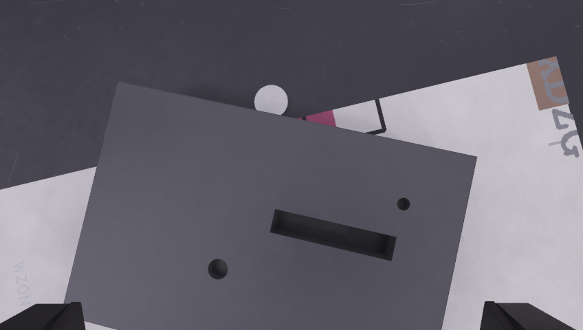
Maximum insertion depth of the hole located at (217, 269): 8 mm
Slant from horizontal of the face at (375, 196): 0 deg
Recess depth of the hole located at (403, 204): 8 mm
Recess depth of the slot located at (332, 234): 21 mm
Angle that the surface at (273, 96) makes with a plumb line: 90 deg
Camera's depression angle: 84 deg
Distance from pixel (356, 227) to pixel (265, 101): 91 mm
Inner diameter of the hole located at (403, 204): 6 mm
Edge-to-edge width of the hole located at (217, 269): 9 mm
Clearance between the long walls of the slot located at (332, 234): 11 mm
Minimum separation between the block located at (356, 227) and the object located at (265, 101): 4 mm
